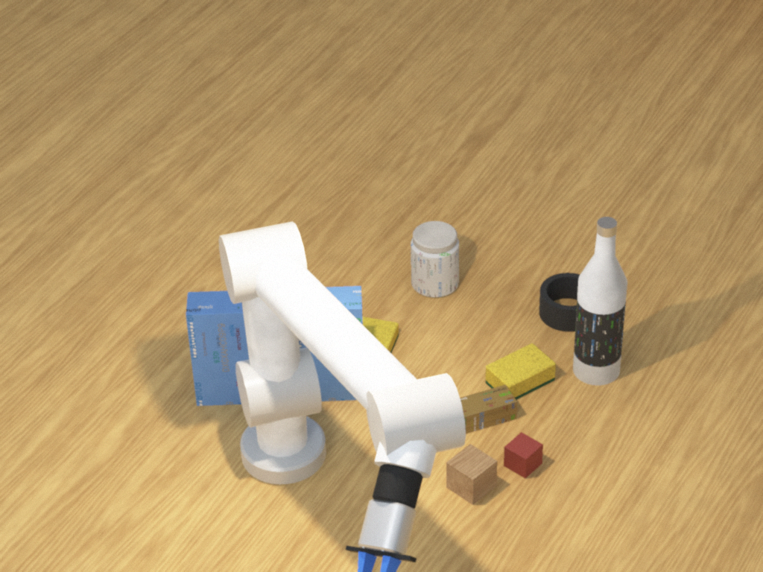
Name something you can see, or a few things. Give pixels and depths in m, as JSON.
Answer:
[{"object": "cube", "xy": [471, 474], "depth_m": 2.633}]

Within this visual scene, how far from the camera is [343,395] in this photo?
9.299 feet

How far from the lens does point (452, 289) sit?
9.949ft

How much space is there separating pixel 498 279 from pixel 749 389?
0.48 metres

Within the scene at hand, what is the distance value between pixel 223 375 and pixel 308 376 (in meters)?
0.23

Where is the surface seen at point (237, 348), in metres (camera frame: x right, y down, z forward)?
(-0.225, 0.098, 2.764)

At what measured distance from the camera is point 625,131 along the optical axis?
3.41m

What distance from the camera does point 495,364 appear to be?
111.93 inches

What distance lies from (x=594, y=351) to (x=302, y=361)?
491 mm

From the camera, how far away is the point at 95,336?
2.98m

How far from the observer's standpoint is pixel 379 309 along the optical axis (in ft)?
9.89

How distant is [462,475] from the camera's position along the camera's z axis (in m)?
2.64

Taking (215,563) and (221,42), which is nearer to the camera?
(215,563)

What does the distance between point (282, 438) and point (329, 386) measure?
17.6cm

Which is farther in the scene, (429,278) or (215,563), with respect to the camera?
(429,278)

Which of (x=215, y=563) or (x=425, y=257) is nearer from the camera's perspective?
(x=215, y=563)

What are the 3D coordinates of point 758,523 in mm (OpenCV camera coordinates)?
(557, 351, 2616)

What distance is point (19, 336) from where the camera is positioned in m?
2.98
